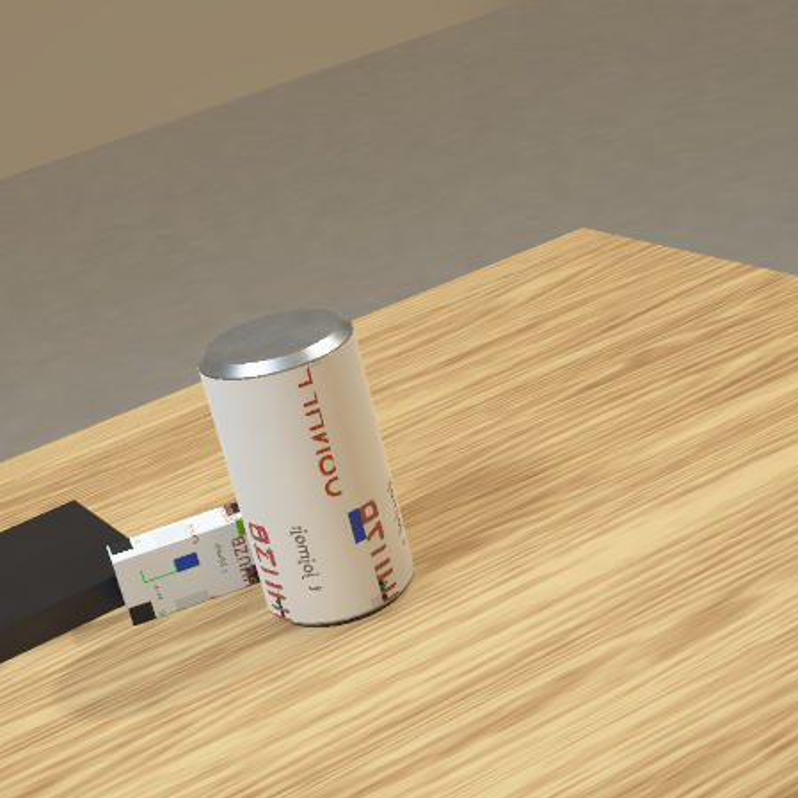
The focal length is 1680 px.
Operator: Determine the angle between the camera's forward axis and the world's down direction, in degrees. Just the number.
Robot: 69
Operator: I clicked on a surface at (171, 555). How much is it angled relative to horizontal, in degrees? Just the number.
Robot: 90
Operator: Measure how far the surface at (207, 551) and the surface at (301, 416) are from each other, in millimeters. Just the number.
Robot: 111
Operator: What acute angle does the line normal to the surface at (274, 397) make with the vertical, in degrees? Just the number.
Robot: 90
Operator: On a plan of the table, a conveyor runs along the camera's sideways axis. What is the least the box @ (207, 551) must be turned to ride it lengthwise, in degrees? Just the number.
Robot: 18
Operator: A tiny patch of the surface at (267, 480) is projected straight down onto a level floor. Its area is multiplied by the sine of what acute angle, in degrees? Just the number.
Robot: 0
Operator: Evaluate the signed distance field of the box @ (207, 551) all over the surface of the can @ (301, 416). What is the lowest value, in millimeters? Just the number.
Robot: 4
